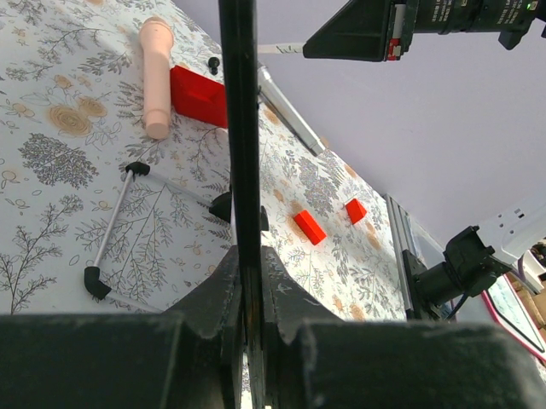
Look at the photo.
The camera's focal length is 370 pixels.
The black bar @ [238, 128] closer than the surface at [494, 255]? Reply YES or NO.
Answer: YES
Which is at less depth: the surface at [427, 240] or the surface at [388, 381]?
Answer: the surface at [388, 381]
Find the distance between the surface at [304, 129] and the camera. Roughly is fine.
Answer: roughly 74 cm
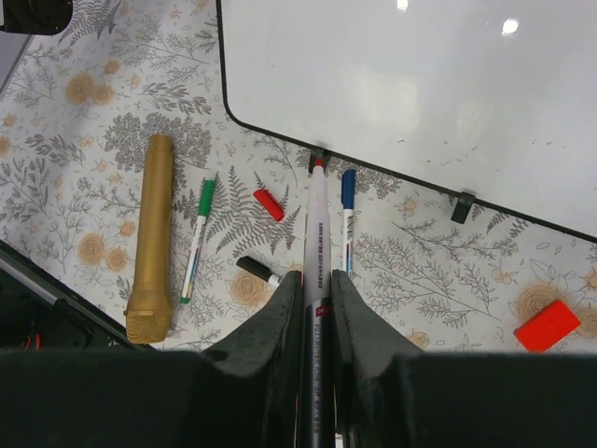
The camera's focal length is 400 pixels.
The red-tipped marker @ [316, 219] closer than the surface at [140, 89]? Reply YES or NO.
Answer: YES
Which is at less depth: the surface at [336, 85] or the whiteboard @ [479, 93]?
Answer: the whiteboard @ [479, 93]
Find the distance between the surface at [9, 219] and the camera. Roughly is fine.
Answer: roughly 55 cm
